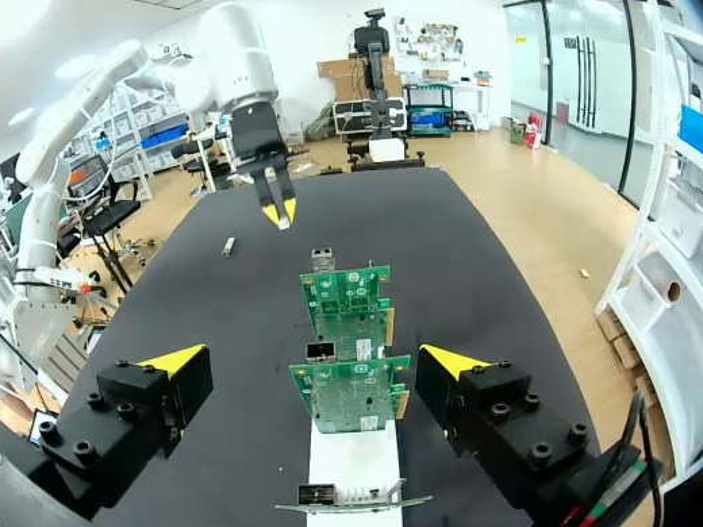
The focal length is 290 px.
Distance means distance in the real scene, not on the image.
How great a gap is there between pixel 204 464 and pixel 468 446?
10.66 inches

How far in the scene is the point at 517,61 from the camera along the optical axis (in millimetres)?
3105

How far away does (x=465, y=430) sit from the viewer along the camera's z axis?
0.070 m

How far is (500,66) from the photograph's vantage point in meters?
3.275

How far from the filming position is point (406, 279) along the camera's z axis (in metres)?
0.403

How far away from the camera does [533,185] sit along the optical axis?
2249 mm

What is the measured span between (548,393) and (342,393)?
9.41 inches

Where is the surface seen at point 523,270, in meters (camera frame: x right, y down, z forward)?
(1.010, 0.054, 1.452)

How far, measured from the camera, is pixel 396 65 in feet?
10.932

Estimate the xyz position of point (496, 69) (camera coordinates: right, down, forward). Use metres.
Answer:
(2.400, -2.994, 3.312)

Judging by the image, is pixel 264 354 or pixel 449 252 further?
pixel 449 252

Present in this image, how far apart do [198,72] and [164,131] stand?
174.53 inches

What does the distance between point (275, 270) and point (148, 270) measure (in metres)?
0.295

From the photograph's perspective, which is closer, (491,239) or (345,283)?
(345,283)

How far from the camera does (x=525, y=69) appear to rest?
3.039 metres

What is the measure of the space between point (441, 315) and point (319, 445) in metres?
0.210

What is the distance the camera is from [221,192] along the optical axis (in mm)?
737

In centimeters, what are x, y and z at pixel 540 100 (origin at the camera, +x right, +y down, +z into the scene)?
(293.5, -237.4, 308.9)

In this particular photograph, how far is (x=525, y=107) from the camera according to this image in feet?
11.320

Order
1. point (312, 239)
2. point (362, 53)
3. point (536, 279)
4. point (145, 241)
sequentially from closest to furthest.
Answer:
1. point (312, 239)
2. point (536, 279)
3. point (362, 53)
4. point (145, 241)

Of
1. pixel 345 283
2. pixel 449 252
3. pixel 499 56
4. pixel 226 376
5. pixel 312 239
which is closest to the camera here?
pixel 345 283

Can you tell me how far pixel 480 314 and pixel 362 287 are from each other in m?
0.207

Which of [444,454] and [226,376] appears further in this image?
[226,376]
